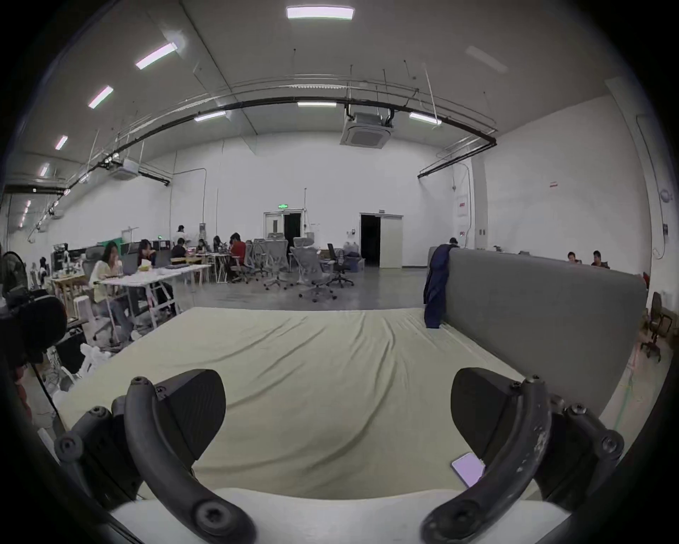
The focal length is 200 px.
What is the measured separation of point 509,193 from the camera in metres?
5.04

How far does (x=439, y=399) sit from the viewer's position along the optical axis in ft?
1.85

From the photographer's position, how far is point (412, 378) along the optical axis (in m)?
0.71

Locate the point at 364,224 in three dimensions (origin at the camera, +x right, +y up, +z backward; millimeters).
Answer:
(962, 1830, -7525)

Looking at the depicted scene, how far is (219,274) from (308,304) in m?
3.13

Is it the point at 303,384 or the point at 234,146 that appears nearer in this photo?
the point at 303,384

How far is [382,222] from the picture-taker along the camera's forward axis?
740.6cm

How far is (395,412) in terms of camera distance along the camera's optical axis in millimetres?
532

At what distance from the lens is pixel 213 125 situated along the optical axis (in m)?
5.00

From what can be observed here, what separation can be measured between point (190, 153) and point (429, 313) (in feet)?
33.03

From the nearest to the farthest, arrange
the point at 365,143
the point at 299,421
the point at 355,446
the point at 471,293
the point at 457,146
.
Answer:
the point at 355,446
the point at 299,421
the point at 471,293
the point at 365,143
the point at 457,146

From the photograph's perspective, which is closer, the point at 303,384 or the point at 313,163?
the point at 303,384

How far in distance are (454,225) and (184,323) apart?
914.5cm

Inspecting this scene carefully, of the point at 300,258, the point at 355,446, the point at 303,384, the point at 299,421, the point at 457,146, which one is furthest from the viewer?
the point at 457,146

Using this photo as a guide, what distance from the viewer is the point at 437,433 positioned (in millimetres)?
418

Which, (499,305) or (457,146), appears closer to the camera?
(499,305)

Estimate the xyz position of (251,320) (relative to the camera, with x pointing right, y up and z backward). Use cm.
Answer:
(-59.8, -32.8, -126.2)

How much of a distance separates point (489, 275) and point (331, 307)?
100.54 inches

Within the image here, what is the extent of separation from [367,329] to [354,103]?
390.8cm

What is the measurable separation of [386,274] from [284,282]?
3.29 meters

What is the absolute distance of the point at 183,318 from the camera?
3.860 feet

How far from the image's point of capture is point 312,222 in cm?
717.4

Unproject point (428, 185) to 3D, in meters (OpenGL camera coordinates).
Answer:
(3.646, 3.601, -7.280)
